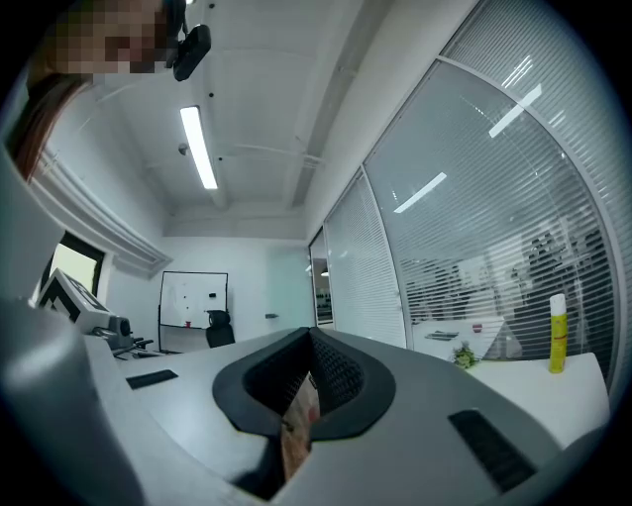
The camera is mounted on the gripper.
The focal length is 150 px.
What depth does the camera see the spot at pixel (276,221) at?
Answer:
3.05 meters
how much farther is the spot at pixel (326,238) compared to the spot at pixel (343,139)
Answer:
0.56 meters
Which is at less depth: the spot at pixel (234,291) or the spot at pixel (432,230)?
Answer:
the spot at pixel (432,230)
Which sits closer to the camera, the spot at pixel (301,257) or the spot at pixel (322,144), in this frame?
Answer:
the spot at pixel (322,144)
